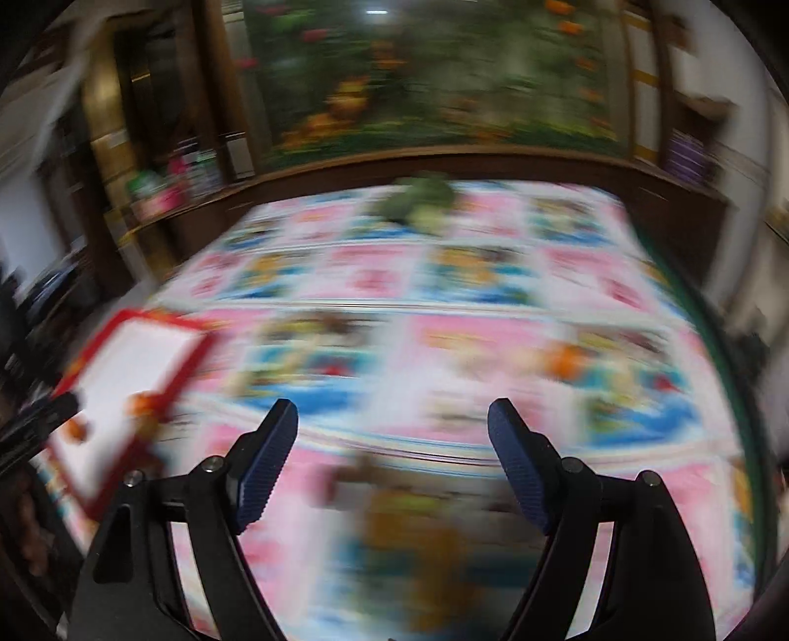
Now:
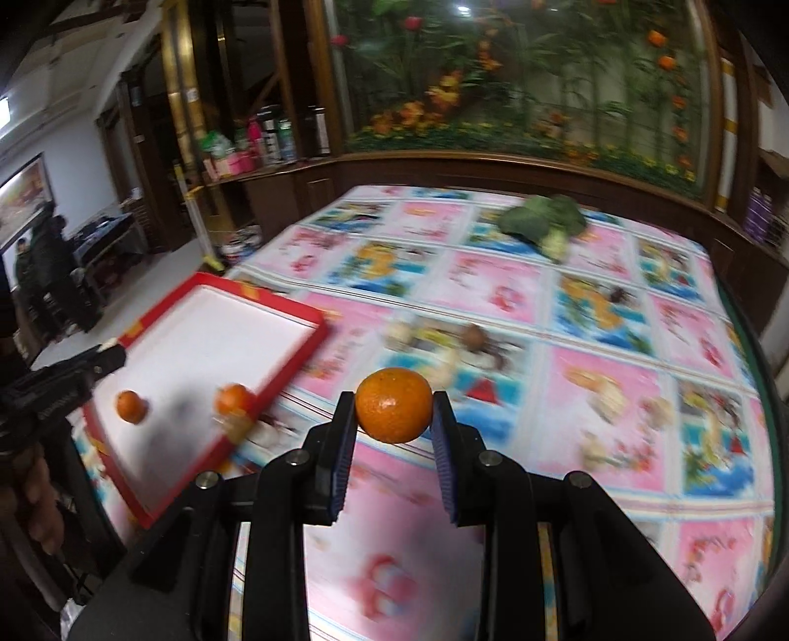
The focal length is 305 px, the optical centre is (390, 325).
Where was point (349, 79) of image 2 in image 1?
[260, 100]
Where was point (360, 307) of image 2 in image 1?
[246, 313]
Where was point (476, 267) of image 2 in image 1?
[351, 258]
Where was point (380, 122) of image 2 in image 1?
[291, 138]
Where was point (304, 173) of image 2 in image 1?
[228, 200]
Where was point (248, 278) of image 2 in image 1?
[162, 307]
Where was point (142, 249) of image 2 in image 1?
[94, 298]
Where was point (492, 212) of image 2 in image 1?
[377, 204]
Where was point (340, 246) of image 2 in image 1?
[236, 264]
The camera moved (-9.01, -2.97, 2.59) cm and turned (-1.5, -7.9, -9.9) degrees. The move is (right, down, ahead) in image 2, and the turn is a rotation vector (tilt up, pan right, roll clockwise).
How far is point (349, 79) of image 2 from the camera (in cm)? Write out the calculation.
In image 1: (260, 100)
Lens distortion: too large to triangulate
Estimated depth ≈ 110.2 cm
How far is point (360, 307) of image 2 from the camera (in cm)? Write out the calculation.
In image 1: (246, 313)
Lens distortion: too large to triangulate
Estimated depth ≈ 33.6 cm
